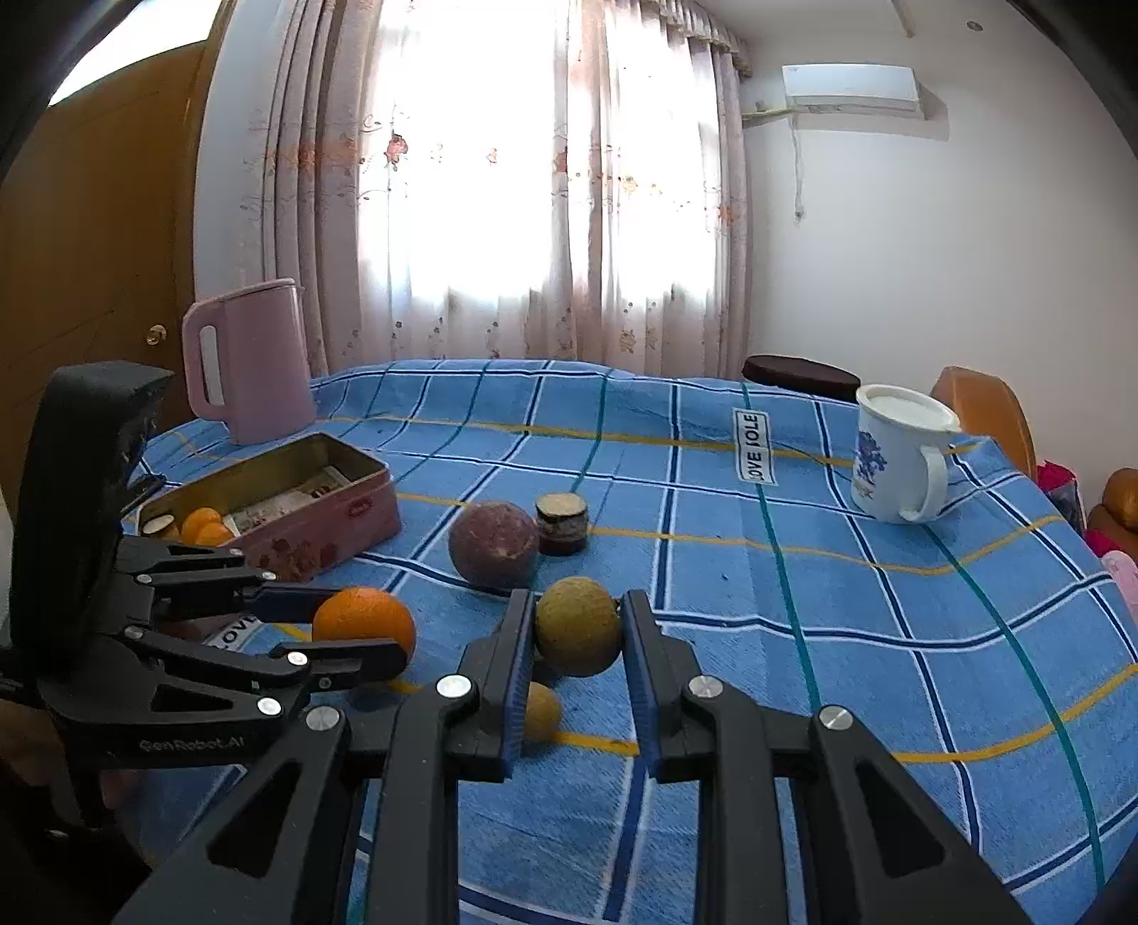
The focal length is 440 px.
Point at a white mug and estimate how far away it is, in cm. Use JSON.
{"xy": [907, 428], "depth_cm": 25.5}
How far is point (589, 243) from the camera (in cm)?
143.8
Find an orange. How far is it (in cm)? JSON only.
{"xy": [353, 611], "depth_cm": 15.5}
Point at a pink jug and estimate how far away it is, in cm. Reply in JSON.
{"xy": [262, 403], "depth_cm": 46.4}
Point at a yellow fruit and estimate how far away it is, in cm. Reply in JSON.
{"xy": [578, 624], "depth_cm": 10.5}
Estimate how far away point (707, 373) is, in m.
2.184
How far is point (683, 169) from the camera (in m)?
1.632
